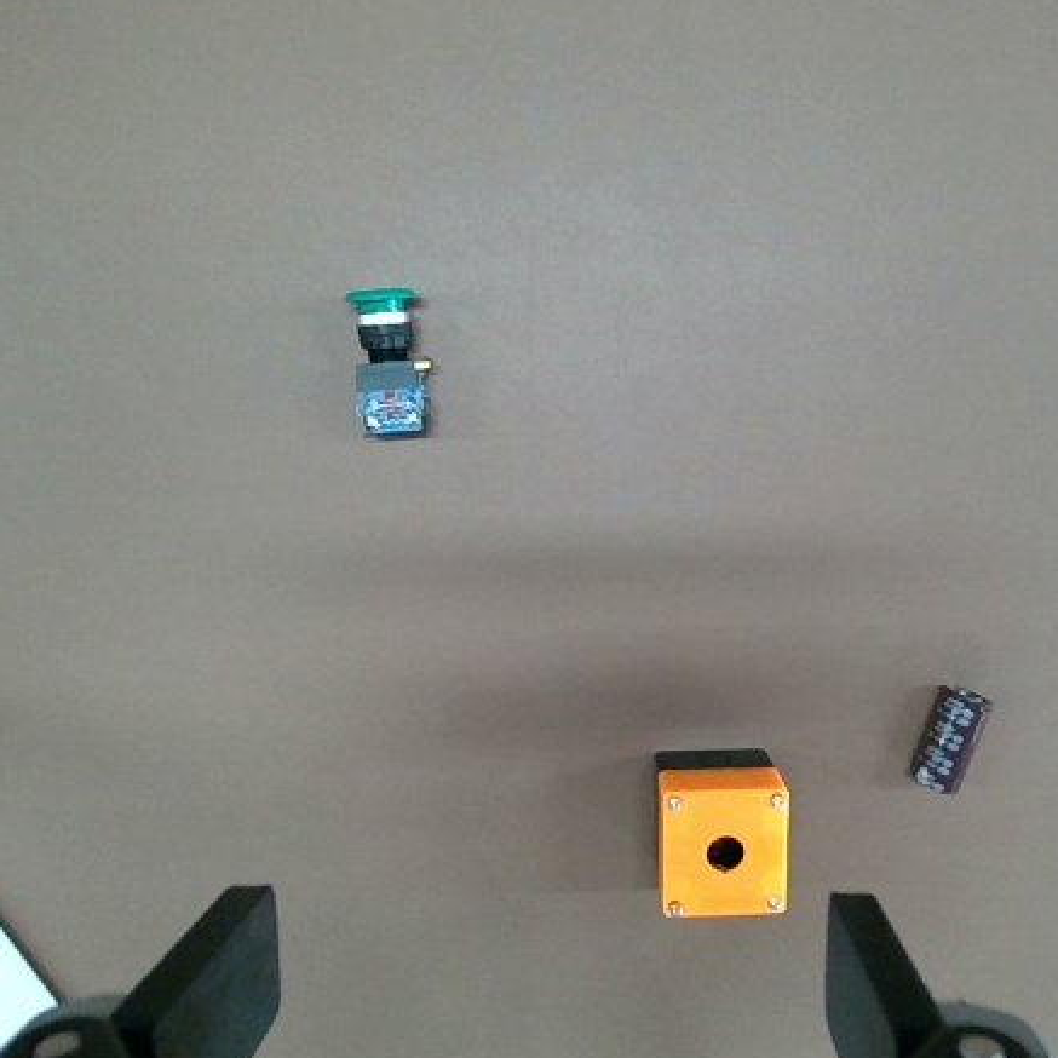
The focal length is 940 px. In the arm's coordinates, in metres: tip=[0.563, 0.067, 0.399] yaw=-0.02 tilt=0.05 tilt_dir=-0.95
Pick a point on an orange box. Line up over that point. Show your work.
Orange box: pixel (722, 800)
Going straight down, the gripper lands at: (576, 569)
Gap right in the picture ≈ 0.081 m
Gap up in the picture ≈ -0.128 m
Picture right, in the arm's axes = (cos(yaw), sin(yaw)) = (cos(-0.02), sin(-0.02)) = (1.000, -0.020)
Picture up, in the arm's axes = (-sin(yaw), cos(yaw)) = (0.020, 1.000)
Move = gap right × picture right + gap up × picture up = 0.081 × (1.000, -0.020) + (-0.128) × (0.020, 1.000) = (0.078, -0.130) m
Goal = tip + move = (0.563, 0.067) + (0.078, -0.130) = (0.641, -0.063) m
Length of the move = √(0.078² + (-0.130)²) = 0.152 m
Lined up before moving (within 0.02 m)? 0.152 ≥ 0.02, so no
